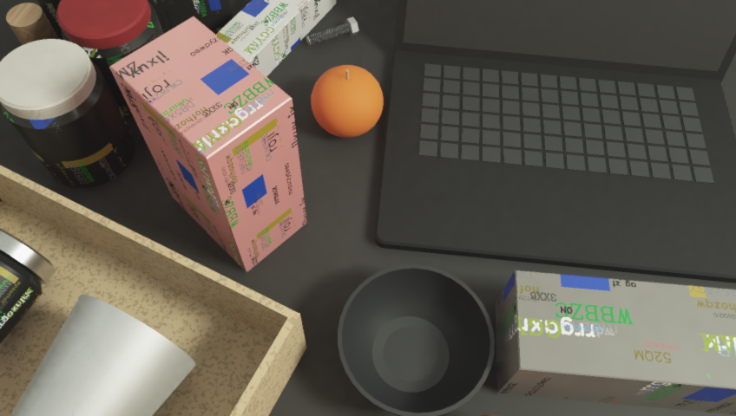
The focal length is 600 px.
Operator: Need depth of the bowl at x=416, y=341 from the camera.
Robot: 46.4 cm
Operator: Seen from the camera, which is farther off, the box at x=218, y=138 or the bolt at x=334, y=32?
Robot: the bolt
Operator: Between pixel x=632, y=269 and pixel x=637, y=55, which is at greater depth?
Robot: pixel x=637, y=55
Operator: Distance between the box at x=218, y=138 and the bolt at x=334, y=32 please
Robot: 30.0 cm
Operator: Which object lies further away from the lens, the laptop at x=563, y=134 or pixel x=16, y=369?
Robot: the laptop at x=563, y=134
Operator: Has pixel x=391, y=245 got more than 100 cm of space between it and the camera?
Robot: no
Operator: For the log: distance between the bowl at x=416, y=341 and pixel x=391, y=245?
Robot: 8.2 cm
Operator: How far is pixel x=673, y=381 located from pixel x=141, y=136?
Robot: 47.6 cm
